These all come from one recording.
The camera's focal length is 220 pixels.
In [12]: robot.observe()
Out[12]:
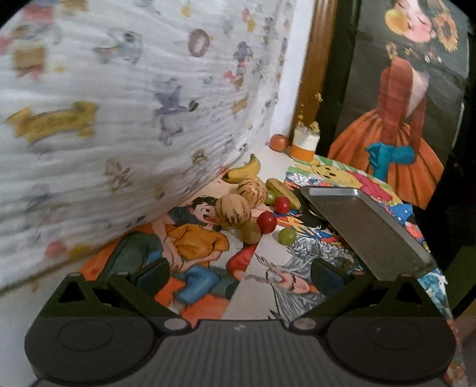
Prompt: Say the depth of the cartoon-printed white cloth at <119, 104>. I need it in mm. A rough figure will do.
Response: Around 148 millimeters.

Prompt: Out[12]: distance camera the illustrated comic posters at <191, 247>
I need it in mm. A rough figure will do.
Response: Around 263 millimeters.

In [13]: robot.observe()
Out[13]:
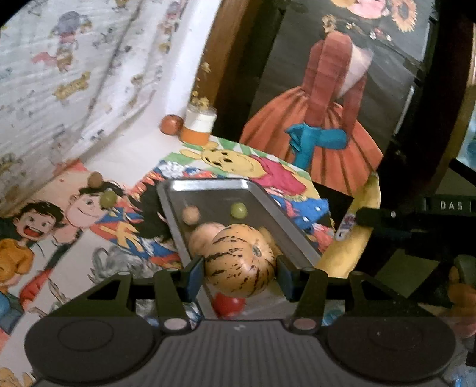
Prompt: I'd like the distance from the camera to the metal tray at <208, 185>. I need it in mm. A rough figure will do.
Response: Around 407 millimeters.

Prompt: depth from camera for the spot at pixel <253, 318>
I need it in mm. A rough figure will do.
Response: Around 212 millimeters.

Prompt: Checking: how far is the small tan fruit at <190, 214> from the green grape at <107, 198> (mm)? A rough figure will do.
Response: Around 126 millimeters.

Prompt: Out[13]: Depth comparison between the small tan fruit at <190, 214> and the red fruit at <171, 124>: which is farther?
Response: The red fruit.

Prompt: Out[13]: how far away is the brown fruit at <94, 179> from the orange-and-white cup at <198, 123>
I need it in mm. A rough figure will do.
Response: Around 323 millimeters.

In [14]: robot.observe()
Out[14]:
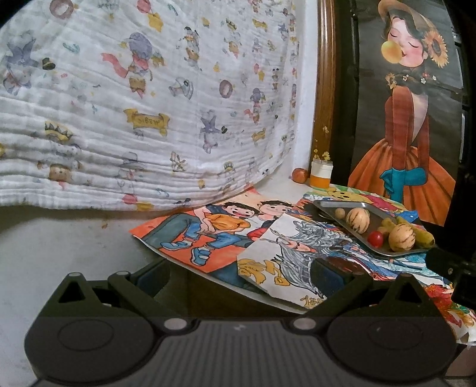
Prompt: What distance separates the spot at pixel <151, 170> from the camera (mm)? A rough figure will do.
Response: Around 283 millimeters.

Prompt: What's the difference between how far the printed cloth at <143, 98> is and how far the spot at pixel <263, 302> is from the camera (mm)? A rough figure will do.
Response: Around 35 millimeters.

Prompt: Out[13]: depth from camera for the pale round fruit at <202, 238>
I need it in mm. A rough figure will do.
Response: Around 237 millimeters.

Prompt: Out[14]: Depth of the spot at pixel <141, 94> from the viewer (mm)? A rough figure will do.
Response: Around 232 millimeters.

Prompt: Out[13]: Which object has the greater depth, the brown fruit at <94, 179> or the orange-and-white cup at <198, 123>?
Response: The orange-and-white cup.

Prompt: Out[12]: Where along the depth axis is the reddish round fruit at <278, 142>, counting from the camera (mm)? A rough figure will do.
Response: Around 707 millimeters.

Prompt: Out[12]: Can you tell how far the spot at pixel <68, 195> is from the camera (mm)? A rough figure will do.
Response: Around 136 millimeters.

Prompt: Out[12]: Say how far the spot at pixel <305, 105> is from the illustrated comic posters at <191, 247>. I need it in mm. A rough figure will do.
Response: Around 652 millimeters.

